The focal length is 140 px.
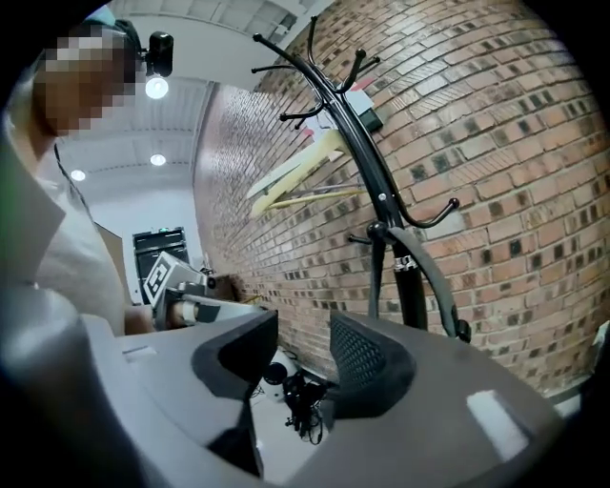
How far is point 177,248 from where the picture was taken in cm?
449.8

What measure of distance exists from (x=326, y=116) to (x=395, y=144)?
1.098 ft

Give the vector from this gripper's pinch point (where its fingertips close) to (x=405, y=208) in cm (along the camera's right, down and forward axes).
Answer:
(18.6, -11.4, 11.6)

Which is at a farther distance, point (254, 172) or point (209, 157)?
point (209, 157)

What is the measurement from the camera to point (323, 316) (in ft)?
2.405

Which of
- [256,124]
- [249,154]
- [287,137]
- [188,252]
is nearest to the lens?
[287,137]

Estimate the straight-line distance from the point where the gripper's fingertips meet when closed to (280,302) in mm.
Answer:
1032

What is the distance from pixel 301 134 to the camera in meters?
0.630

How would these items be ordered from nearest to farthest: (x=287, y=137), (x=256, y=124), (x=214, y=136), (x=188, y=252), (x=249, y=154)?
(x=287, y=137) < (x=256, y=124) < (x=249, y=154) < (x=214, y=136) < (x=188, y=252)

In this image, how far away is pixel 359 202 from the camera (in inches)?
19.57

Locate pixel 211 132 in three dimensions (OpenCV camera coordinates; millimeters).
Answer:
(-1808, -2133, 2073)

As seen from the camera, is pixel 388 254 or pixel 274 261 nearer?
pixel 388 254

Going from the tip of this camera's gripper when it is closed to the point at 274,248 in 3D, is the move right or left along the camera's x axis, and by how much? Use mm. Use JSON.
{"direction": "left", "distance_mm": 206}

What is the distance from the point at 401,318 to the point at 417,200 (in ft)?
1.369

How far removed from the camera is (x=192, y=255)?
472.1 cm

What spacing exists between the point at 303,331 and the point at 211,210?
261.0 centimetres

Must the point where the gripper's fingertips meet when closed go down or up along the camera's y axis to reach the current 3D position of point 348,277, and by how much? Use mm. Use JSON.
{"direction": "down", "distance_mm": 97}

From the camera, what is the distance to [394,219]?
0.214m

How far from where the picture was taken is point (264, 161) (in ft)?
2.942

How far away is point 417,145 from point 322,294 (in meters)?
0.729

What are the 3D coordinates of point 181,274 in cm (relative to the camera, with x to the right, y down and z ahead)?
(-17.2, 4.4, 16.2)

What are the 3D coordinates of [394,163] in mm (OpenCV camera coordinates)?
(287, -254, 385)

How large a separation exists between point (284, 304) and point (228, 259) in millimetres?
1360

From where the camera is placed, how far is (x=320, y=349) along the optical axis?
2.620ft

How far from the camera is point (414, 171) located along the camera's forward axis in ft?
1.141

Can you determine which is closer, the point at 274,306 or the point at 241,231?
the point at 274,306

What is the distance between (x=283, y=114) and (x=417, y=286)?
0.449 metres
